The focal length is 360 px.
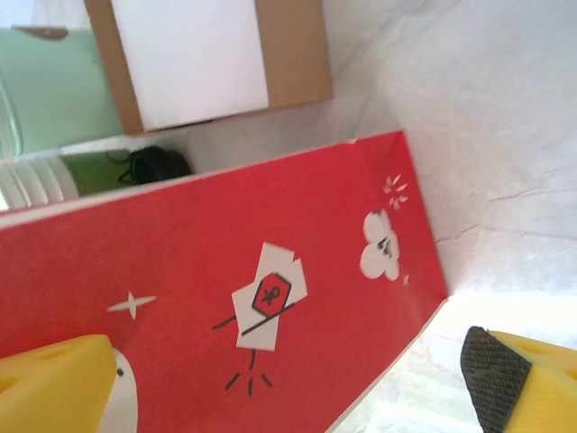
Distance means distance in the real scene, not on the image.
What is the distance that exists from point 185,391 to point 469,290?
0.17 metres

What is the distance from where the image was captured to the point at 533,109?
160 millimetres

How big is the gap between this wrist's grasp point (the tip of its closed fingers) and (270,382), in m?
0.04

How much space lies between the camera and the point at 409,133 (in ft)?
0.67

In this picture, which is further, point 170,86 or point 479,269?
point 170,86

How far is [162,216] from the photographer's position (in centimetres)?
10.9

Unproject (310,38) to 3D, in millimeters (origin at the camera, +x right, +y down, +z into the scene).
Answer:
(16, -108, 212)

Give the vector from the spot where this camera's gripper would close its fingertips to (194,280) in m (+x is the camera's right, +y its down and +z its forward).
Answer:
(-0.030, -0.015, 0.021)

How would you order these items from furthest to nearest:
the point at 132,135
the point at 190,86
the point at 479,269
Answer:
the point at 132,135
the point at 190,86
the point at 479,269

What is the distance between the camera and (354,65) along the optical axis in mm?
213

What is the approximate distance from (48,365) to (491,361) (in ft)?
0.32

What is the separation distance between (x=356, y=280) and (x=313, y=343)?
0.04m

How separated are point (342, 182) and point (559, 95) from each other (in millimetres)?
100

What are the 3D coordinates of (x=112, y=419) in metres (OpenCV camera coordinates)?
(-0.046, 0.054, 0.094)

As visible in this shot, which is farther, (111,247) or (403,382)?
(403,382)

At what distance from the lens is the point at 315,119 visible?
247mm

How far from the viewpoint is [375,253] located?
7.01 inches

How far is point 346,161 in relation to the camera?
17.0 centimetres

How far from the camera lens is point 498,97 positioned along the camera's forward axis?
168 millimetres

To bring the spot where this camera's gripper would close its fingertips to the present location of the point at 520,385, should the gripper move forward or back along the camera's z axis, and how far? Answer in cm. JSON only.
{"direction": "back", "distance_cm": 2.1}

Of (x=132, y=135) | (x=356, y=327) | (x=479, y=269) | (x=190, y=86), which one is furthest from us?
(x=132, y=135)

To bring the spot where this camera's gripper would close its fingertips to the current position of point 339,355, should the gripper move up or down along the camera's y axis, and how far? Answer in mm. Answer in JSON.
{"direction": "down", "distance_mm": 25}

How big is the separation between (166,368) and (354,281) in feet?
0.30

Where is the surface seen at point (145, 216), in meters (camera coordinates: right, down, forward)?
(-0.042, 0.000, 0.106)

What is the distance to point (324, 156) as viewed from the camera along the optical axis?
16.0cm

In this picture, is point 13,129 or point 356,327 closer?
point 356,327

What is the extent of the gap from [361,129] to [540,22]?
0.10 meters
